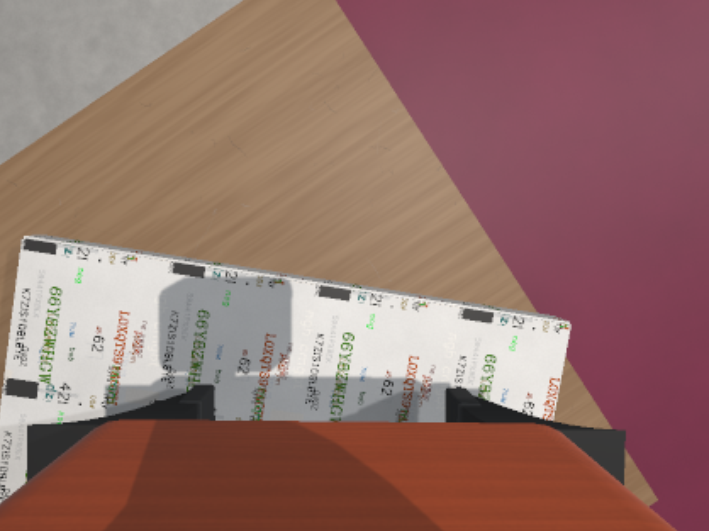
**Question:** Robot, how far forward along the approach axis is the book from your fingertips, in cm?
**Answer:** About 1.2cm

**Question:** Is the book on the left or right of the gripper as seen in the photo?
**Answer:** Left

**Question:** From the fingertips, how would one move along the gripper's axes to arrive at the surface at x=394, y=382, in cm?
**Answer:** 2.6cm to the right, 0.3cm up and 1.3cm forward

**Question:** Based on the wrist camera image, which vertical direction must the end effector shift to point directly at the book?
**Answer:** Up

